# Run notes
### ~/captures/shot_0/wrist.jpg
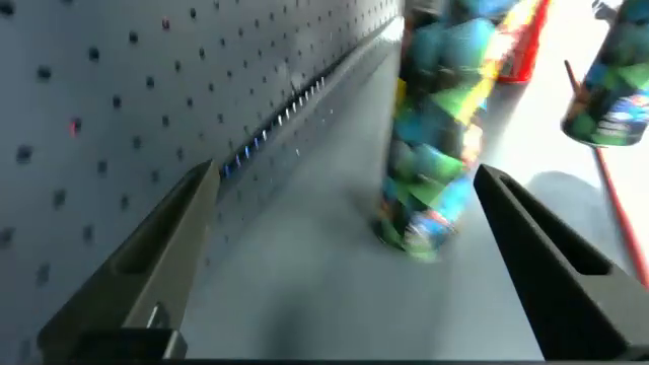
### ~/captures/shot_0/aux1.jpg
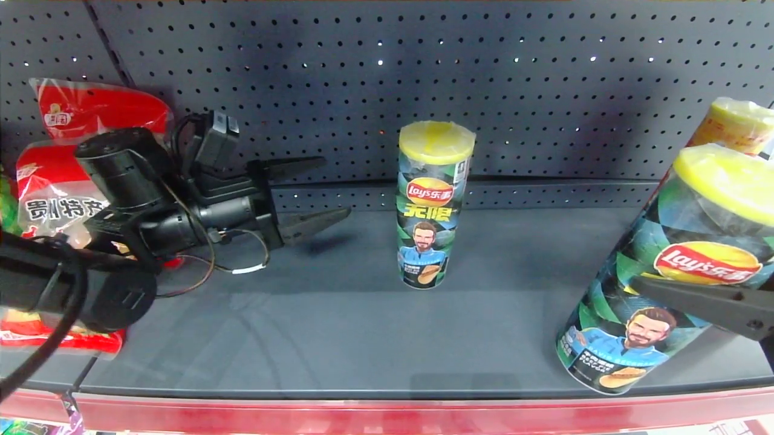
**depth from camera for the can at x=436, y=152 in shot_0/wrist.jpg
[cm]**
20.0

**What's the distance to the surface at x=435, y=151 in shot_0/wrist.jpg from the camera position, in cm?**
20.0

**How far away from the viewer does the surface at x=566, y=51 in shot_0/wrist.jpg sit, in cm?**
58.9

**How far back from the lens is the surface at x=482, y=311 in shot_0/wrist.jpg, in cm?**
23.0

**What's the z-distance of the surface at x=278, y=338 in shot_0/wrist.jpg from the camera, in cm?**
22.2

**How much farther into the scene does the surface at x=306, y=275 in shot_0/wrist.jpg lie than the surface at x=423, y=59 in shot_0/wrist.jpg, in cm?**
8.7

